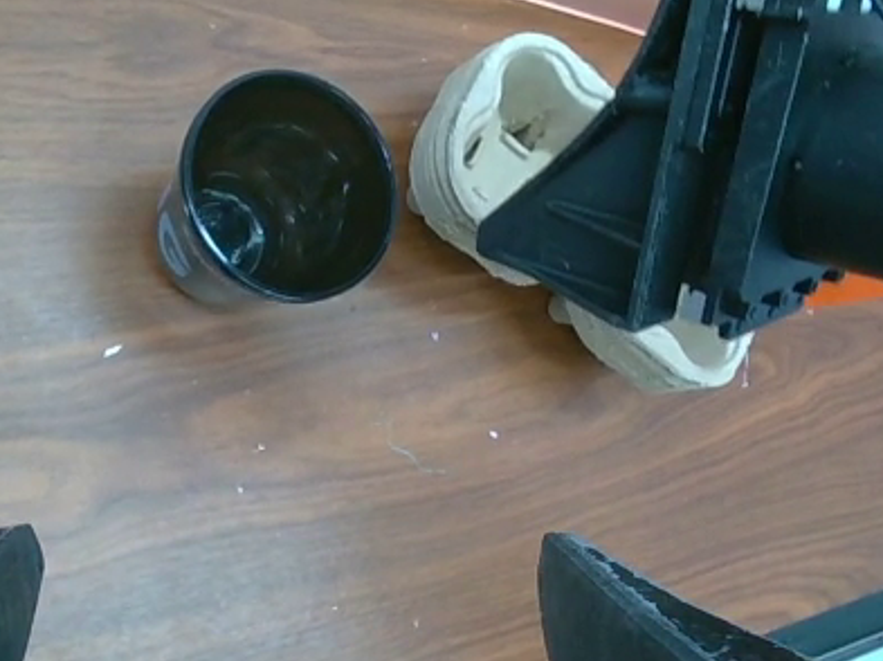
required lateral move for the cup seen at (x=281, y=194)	left
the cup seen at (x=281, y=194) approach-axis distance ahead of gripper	25.9 cm
